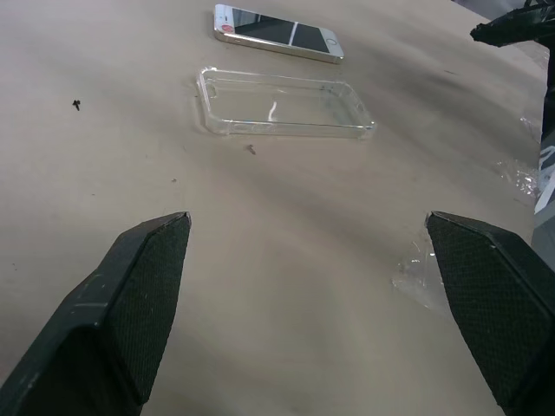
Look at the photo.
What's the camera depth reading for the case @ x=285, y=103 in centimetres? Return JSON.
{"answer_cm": 24.7}
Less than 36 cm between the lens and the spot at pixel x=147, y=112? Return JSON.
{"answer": true}
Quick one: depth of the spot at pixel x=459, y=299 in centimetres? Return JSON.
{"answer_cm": 8.1}
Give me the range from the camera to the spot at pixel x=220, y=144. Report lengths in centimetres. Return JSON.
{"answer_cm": 20.3}
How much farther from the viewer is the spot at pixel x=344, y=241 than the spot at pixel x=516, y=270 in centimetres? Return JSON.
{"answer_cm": 10.6}
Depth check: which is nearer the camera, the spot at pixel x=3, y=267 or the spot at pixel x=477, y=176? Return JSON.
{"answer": "spot at pixel x=3, y=267"}
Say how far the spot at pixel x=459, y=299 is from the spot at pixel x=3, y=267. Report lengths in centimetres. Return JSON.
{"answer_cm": 14.7}
